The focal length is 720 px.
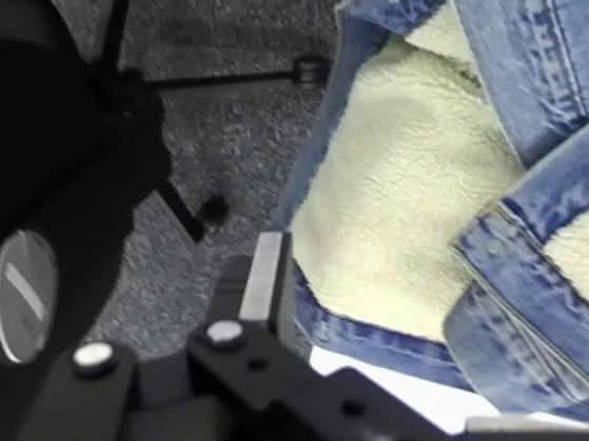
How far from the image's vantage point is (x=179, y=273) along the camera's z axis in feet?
5.045

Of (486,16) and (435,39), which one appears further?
(435,39)

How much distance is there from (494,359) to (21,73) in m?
0.514

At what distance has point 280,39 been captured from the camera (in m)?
1.273

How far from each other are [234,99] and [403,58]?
857 mm

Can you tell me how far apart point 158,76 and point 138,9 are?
12.6 cm

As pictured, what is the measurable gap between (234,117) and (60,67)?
59.3 cm

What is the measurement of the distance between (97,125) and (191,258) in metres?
0.717

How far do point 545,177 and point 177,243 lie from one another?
1.142 m

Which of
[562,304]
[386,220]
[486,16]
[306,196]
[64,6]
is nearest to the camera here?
[486,16]

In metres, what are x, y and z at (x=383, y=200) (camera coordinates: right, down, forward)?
(0.067, -0.015, 0.536)

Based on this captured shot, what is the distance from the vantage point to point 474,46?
401 millimetres

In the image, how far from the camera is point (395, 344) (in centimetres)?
57.4

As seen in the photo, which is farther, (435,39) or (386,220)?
(386,220)

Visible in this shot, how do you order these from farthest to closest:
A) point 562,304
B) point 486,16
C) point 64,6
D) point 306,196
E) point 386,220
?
point 64,6
point 306,196
point 386,220
point 562,304
point 486,16

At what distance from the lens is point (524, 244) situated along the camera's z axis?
45.0 centimetres

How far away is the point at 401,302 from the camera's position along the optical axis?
55.1 centimetres

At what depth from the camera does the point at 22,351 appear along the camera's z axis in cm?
63.1

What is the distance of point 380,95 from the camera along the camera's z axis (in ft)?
1.767

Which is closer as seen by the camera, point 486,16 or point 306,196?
point 486,16

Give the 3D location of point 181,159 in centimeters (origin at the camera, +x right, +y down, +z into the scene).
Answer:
(-21.8, -12.2, 142.4)

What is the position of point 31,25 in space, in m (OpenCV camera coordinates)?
(-0.314, -0.235, 0.873)

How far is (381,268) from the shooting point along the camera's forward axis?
55.1 centimetres
